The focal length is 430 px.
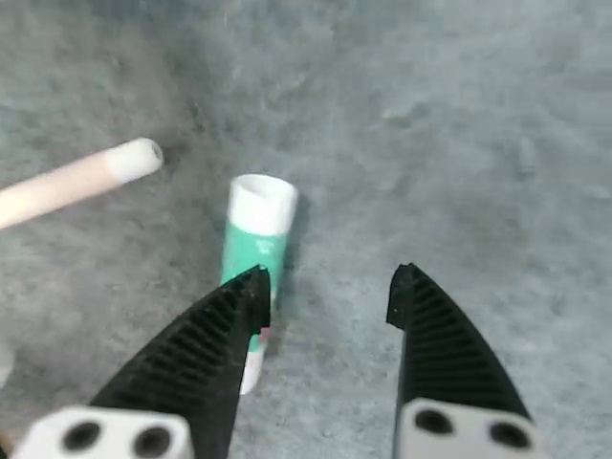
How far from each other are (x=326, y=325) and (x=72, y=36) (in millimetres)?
127

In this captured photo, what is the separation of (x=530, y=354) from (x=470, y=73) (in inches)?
4.35

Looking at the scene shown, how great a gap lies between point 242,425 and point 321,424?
0.113 feet

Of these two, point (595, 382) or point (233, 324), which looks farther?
point (595, 382)

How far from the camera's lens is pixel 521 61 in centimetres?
12.6

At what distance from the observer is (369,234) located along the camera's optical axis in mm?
149

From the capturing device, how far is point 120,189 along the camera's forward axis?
5.75 inches

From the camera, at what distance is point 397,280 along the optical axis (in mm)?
117

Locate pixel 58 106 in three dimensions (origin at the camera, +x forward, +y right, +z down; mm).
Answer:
(137, -80, -39)

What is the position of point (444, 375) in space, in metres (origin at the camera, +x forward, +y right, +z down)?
(0.085, 0.026, 0.028)

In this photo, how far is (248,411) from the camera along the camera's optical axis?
18.4 centimetres

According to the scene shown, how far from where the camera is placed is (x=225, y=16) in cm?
12.5

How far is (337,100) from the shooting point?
13.2 centimetres

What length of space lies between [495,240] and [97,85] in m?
0.139

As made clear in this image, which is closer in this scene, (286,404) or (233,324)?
(233,324)

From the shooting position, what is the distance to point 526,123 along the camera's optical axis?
133 millimetres

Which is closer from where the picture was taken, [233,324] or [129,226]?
[233,324]
